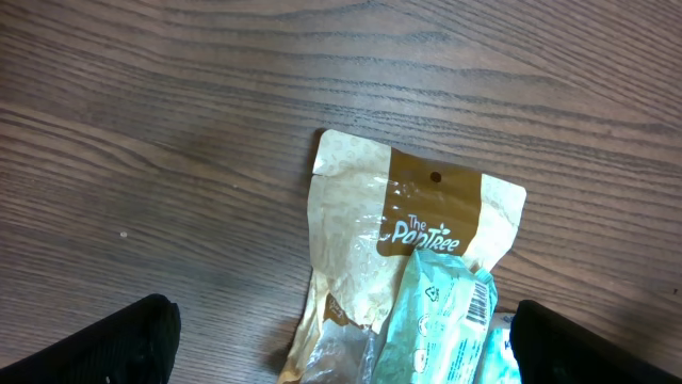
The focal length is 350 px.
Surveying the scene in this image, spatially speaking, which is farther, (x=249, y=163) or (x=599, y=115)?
(x=599, y=115)

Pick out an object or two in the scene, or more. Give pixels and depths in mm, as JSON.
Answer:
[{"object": "brown pouch", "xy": [362, 224], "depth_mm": 195}, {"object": "teal packet", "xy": [442, 320], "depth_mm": 202}]

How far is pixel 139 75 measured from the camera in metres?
0.20

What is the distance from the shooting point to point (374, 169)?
0.662ft

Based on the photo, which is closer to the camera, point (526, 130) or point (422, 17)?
point (422, 17)

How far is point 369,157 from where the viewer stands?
8.00 inches

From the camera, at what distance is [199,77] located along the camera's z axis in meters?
0.20

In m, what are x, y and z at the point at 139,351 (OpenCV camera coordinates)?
(-0.048, 0.038, 0.081)

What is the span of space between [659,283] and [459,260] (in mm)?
193

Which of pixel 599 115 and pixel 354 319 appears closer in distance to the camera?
pixel 354 319

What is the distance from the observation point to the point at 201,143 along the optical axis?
21.0cm

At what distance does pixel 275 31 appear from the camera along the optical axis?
202 mm

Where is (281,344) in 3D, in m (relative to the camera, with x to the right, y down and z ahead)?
(-0.043, 0.107, 0.246)

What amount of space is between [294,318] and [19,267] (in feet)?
0.57

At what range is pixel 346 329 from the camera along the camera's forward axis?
22.4 cm

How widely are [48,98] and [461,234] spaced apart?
0.840 feet

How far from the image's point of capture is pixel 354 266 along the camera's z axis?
19.6 centimetres

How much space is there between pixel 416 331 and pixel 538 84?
17.9cm
